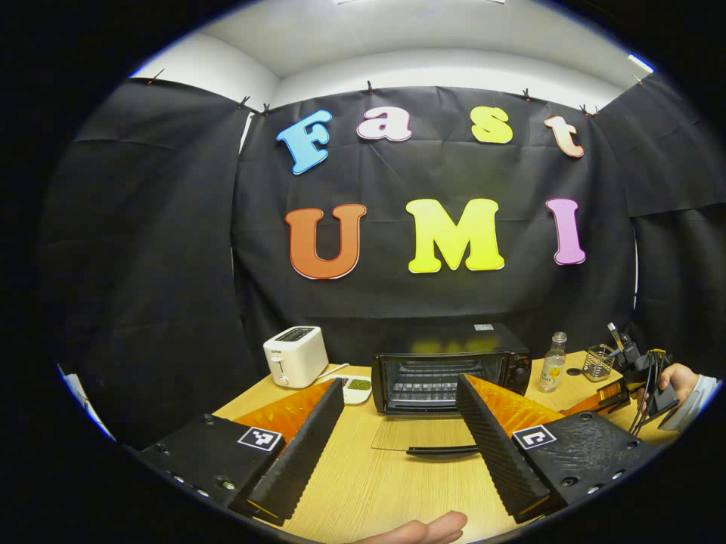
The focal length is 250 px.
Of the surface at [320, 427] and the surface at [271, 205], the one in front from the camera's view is the surface at [320, 427].
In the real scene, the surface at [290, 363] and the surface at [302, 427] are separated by 56.0 cm, point to point.
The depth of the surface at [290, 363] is 58.0 cm.
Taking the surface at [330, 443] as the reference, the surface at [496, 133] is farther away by 34.4 cm.
